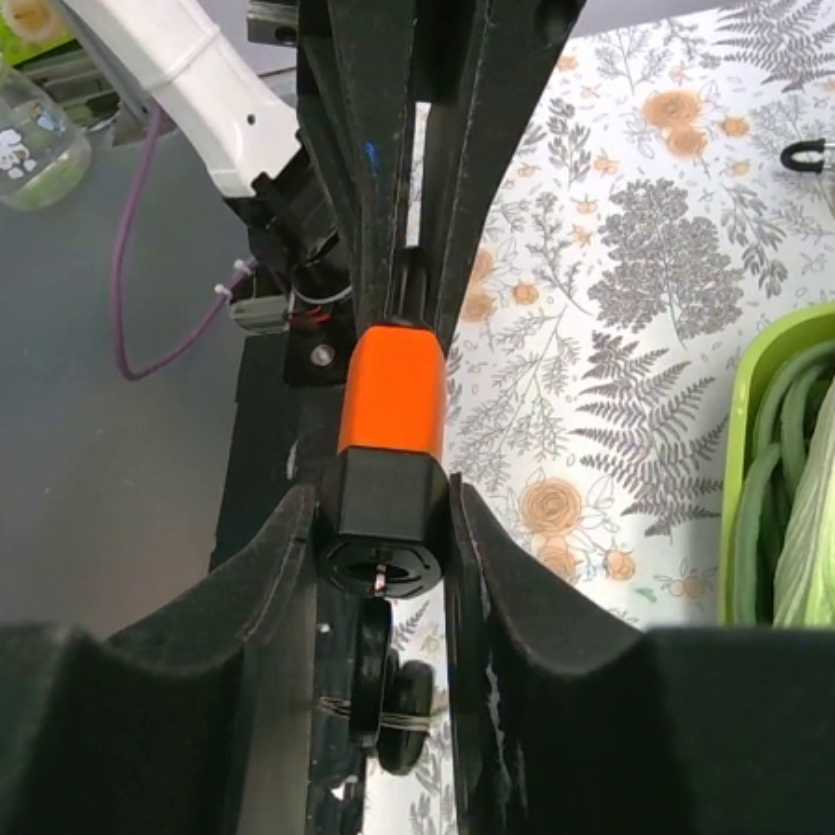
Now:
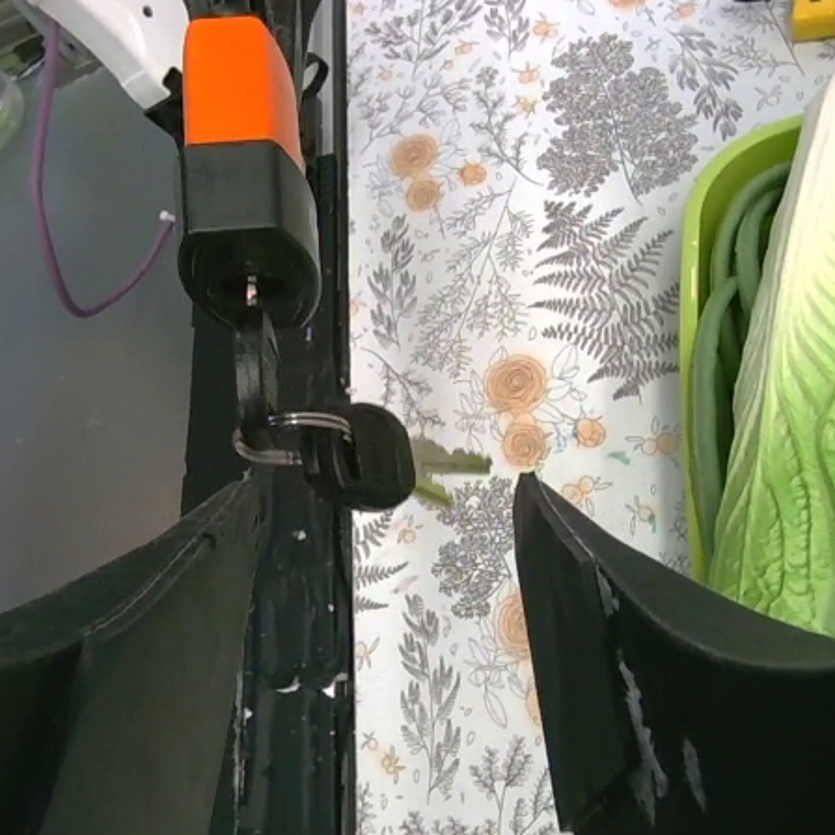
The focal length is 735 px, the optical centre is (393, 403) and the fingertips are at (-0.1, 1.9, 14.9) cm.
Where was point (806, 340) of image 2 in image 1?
out of view
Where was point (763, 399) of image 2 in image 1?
[809, 583]
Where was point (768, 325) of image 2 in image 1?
[818, 510]
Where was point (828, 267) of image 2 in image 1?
out of view
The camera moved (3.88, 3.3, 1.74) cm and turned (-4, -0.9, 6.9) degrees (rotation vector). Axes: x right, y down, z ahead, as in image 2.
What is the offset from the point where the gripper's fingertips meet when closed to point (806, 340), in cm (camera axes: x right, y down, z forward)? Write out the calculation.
Match in image 1: out of view, so can't triangulate
Depth by eye ≈ 27.7 cm
Right of the camera = (x - centre x) * depth / focal length = (806 - 393) * 27.7 / 735 = 15.6 cm
Down from the camera = (y - centre y) * depth / focal length = (340 - 403) * 27.7 / 735 = -2.4 cm
Offset = (right, down, depth) - fingertips = (15.6, -2.4, 27.7) - (-0.1, 1.9, 14.9) = (15.7, -4.3, 12.8) cm
Between the fingers? no
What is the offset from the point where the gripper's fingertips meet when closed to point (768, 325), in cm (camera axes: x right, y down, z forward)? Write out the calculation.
Match in image 1: (818, 510)
Lens distortion: small
Without the rotation = (818, 510) rotated by (4, 0.9, -6.9) degrees = (838, 406)
Parallax in y = 406 - 325 = 81 px
Pixels from centre = 406 - 403 = 3 px
Depth = (focal length * move down - pixels from centre * move ahead) / parallax = (735 * 3.3 - 3 * 1.74) / 81 = (2425.5 - 5.22) / 81 = 2420.28 / 81 = 29.9 cm
Right of the camera = (x - centre x) * depth / focal length = (768 - 393) * 29.9 / 735 = 15.3 cm
Down from the camera = (y - centre y) * depth / focal length = (325 - 403) * 29.9 / 735 = -3.2 cm
Offset = (right, down, depth) - fingertips = (15.3, -3.2, 29.9) - (-0.1, 1.9, 14.9) = (15.4, -5.1, 15.0) cm
Between the fingers? no
